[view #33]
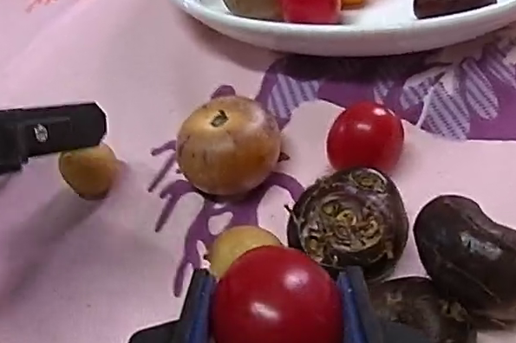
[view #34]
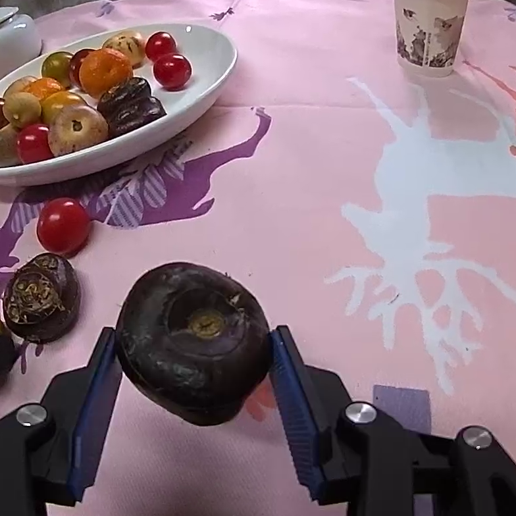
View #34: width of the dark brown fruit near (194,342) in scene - 0.045 m
